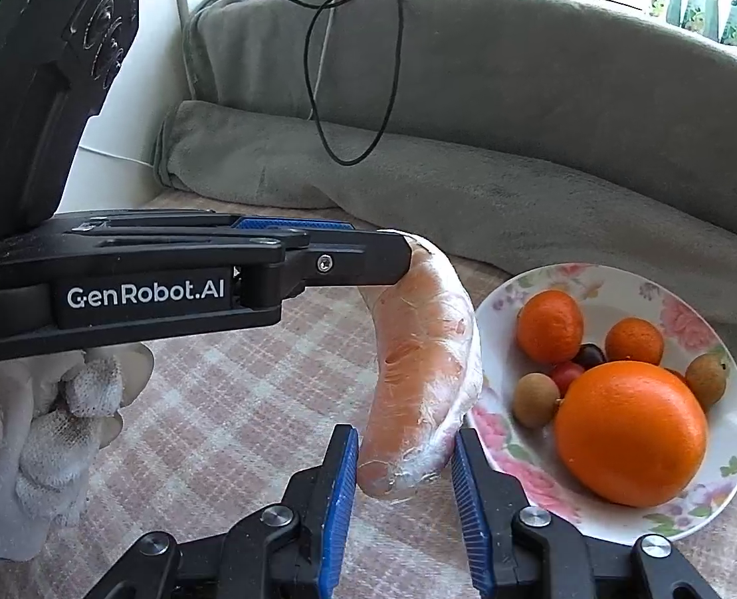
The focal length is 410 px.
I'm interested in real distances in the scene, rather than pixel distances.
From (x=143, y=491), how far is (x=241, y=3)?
1.454ft

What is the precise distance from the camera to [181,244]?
7.4 centimetres

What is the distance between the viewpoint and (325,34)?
301 mm

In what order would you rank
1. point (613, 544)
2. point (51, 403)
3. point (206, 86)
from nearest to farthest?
point (613, 544) < point (51, 403) < point (206, 86)

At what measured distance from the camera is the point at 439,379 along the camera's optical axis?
0.113m

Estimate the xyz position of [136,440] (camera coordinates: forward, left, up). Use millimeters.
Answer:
(213, 145, -82)

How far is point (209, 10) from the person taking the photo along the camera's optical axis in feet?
1.165

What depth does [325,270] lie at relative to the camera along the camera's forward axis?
0.121 metres

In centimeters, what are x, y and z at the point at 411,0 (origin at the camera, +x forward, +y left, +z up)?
(24.7, -2.7, 22.6)

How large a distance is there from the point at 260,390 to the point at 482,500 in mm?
184

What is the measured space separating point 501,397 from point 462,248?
0.450 feet

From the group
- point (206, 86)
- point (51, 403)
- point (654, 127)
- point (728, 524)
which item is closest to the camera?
point (51, 403)

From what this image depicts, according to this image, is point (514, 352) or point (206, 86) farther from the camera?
point (206, 86)

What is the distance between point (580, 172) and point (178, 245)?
0.270m

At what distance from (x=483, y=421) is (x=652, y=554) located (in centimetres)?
12.6

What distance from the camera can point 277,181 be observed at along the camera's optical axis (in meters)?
0.364

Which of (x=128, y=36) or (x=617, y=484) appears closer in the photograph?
(x=128, y=36)

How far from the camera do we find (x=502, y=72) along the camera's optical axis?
9.74 inches

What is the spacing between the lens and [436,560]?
0.521 ft

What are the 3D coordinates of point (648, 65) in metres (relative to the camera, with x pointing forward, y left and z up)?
(0.182, -0.170, 0.154)

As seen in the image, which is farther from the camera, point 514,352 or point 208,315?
point 514,352

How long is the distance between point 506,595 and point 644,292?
0.240 metres

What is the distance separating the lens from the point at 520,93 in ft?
0.821
